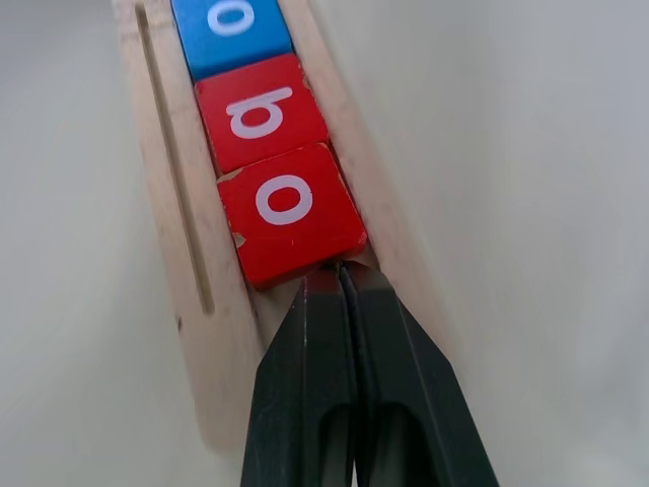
Prompt: I'd like the distance from the camera to the wooden tray near [161, 203].
Response: 0.106 meters

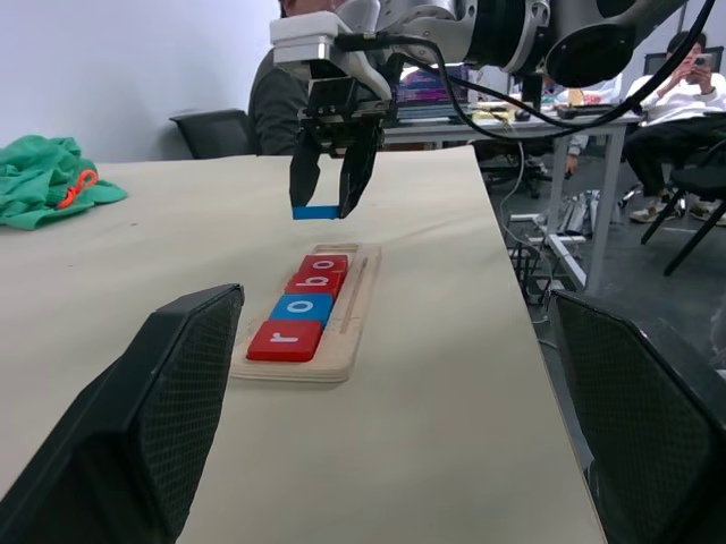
Prompt: I'd like the distance from the camera to the block near [315, 211].
Response: 0.328 meters

